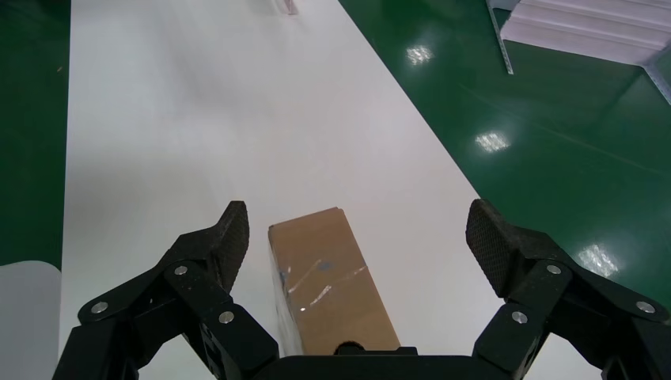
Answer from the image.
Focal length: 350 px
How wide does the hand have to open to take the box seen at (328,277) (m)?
Best guess: 0.054 metres.
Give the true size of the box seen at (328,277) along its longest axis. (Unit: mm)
It measures roughly 79 millimetres.
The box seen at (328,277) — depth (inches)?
I'd say 7.8 inches.
